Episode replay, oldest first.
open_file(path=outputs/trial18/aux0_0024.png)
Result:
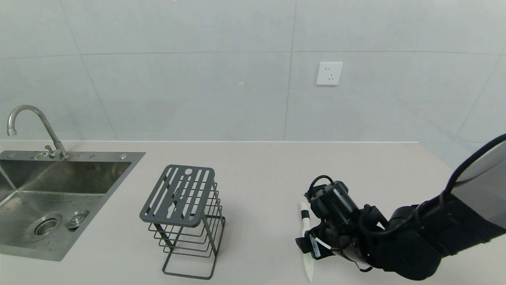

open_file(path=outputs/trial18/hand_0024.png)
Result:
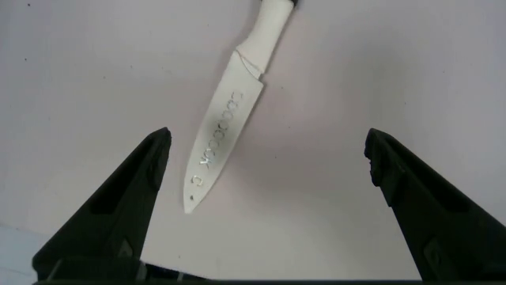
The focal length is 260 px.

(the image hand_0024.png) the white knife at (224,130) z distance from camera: 177 mm
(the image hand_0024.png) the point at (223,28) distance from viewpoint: 168 mm
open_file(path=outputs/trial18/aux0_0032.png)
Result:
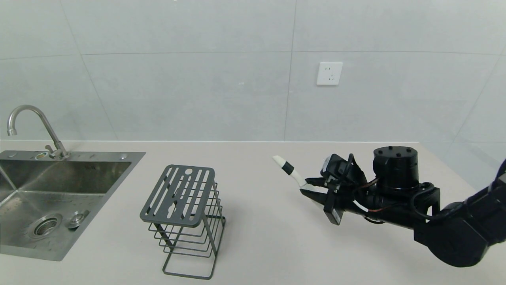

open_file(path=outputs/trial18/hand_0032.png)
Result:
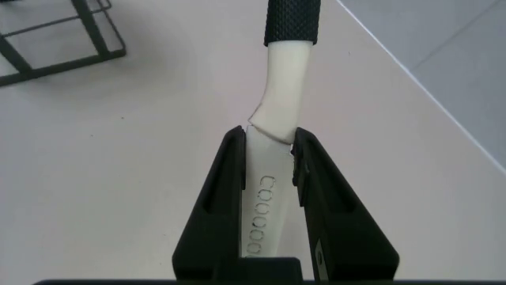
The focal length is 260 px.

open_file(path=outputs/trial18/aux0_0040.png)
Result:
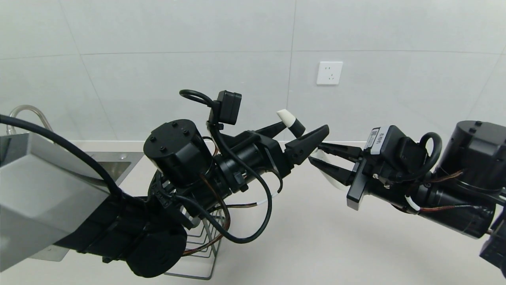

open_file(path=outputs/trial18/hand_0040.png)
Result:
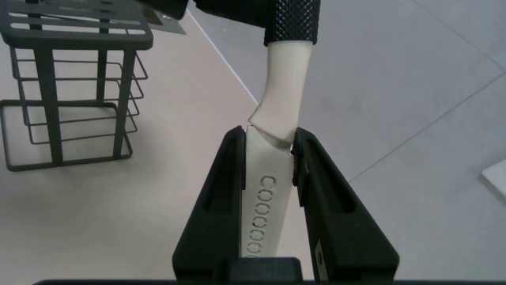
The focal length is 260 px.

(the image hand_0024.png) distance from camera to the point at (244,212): 187 mm
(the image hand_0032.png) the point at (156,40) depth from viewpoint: 314 mm
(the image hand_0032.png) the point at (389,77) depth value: 386 mm
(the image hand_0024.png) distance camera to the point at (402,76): 176 mm
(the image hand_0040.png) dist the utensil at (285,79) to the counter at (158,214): 330 mm
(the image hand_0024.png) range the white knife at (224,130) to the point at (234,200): 51 mm
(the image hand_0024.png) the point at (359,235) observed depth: 192 mm
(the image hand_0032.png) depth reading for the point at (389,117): 358 mm
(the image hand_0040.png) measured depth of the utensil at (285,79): 110 mm
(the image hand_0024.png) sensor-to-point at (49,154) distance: 178 mm
